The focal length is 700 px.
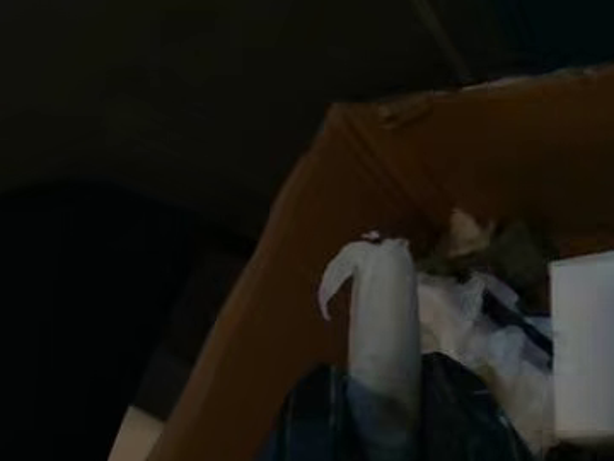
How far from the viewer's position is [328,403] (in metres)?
0.09

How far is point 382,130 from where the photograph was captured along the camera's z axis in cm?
53.5

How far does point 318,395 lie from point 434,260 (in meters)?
0.47

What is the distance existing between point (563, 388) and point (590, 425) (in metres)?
0.02

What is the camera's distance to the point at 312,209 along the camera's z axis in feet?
1.58

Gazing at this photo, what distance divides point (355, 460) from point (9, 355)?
40.6cm

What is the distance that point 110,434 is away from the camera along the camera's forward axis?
45.4 cm

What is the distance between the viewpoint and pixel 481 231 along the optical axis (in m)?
0.56

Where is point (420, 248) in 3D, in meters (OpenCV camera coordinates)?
(0.093, 0.016, 0.561)

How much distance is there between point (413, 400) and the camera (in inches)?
3.77

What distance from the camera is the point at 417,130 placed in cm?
52.9

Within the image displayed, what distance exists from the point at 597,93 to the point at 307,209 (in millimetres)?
198

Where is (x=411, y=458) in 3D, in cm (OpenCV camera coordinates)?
(1.5, 3.2, 9.3)

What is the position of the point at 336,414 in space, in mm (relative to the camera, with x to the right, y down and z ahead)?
(4, 23, 85)

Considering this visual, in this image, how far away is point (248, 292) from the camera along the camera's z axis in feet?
1.47

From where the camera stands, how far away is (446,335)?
389 mm
